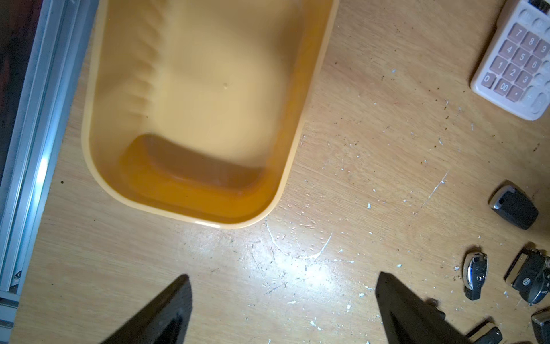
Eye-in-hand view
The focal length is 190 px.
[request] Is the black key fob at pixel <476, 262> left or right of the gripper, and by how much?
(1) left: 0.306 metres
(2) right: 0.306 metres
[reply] 2
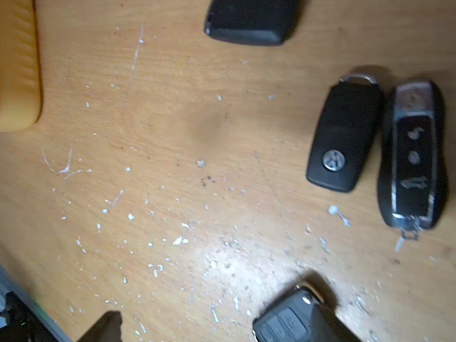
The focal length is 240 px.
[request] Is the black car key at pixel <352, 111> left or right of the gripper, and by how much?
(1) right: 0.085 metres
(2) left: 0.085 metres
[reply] 1
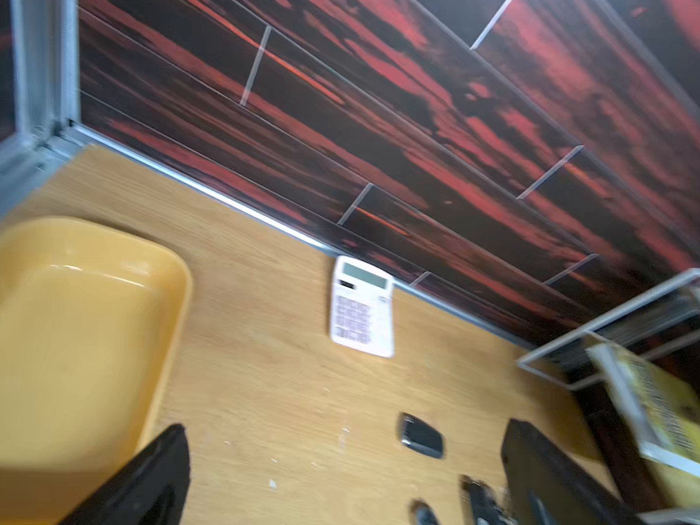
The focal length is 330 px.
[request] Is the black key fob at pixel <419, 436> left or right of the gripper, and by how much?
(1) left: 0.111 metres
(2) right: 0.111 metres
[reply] 2
